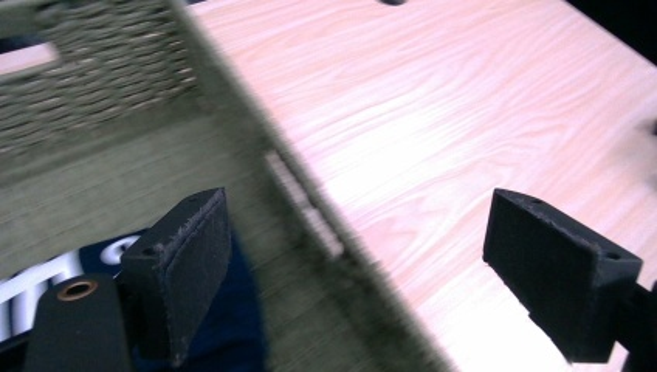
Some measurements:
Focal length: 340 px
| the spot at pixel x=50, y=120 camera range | 27 cm |
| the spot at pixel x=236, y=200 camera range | 28 cm |
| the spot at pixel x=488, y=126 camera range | 36 cm |
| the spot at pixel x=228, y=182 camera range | 29 cm |
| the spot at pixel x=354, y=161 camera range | 32 cm |
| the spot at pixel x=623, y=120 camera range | 40 cm |
